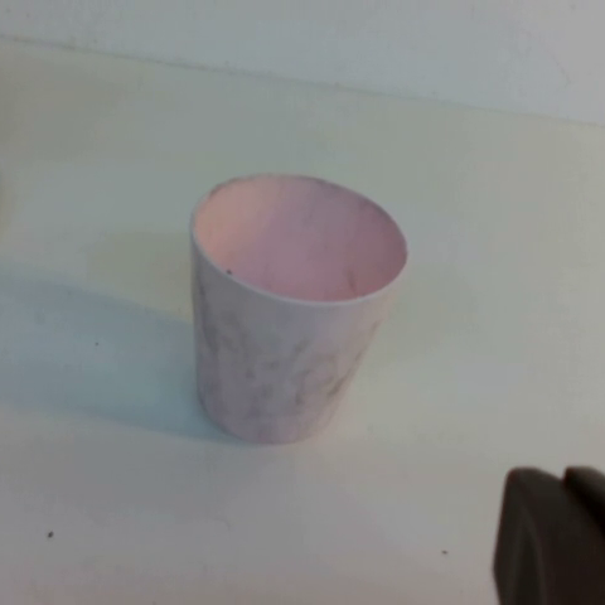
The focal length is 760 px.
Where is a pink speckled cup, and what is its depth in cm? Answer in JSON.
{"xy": [299, 257], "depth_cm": 32.2}
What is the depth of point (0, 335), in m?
0.339
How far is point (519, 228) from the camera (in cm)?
47.4
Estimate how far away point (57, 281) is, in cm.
37.2
